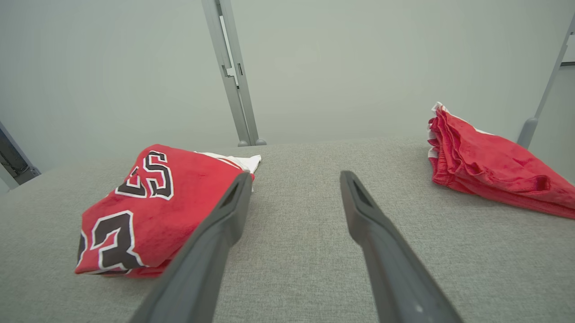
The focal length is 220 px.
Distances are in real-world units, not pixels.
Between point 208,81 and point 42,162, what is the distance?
36.19 inches

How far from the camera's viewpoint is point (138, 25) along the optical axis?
0.658 m

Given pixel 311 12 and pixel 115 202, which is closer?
pixel 115 202

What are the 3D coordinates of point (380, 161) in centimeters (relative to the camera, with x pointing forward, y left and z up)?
(35.6, -15.0, -0.2)

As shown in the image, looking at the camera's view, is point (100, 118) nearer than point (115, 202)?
No

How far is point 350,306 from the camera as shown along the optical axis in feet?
0.582

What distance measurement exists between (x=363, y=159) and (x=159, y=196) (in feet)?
0.972

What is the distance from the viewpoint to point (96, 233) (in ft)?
0.611

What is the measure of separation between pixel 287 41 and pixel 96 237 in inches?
25.52

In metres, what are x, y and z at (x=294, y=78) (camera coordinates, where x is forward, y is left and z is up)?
(0.703, -0.022, 0.261)

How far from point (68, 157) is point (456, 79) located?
1.517 metres

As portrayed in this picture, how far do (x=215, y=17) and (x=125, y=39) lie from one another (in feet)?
1.019

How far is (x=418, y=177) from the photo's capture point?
0.308 metres

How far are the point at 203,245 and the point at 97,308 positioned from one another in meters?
0.233

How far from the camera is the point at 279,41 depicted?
65.4cm

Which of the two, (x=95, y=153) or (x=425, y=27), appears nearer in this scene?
(x=425, y=27)

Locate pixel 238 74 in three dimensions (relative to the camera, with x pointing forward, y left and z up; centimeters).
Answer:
(71.3, 15.7, 27.9)

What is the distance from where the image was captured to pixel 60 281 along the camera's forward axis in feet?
0.751

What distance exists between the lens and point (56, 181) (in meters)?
0.442

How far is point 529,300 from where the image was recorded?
0.160 metres

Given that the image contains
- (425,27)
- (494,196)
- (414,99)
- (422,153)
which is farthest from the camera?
(414,99)

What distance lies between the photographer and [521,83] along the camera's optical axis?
0.659 metres

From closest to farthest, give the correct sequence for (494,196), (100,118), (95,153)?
(494,196) → (100,118) → (95,153)
